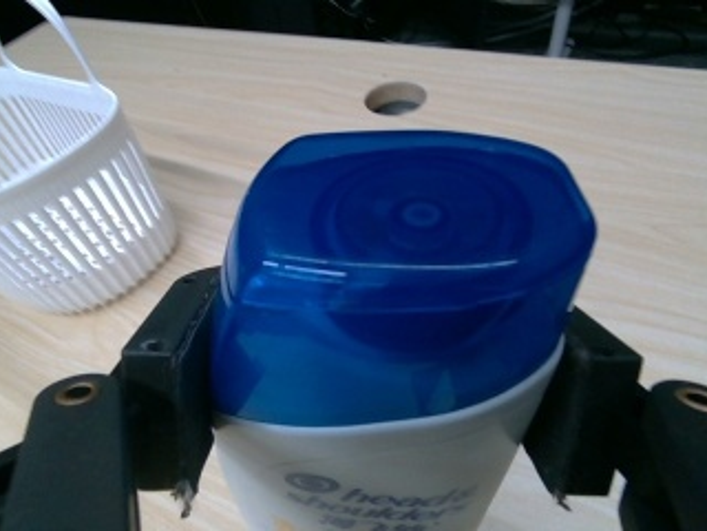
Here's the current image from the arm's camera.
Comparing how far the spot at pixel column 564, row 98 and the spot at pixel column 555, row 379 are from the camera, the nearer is the spot at pixel column 555, row 379.
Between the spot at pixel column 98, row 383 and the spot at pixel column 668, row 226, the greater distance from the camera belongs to the spot at pixel column 668, row 226.
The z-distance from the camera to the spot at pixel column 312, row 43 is 46.6 cm.
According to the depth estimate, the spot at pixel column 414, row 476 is 7.5 cm from the camera.
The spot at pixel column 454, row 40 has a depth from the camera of 162.8 cm.
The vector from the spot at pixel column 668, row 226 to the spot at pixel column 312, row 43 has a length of 34.4 cm.
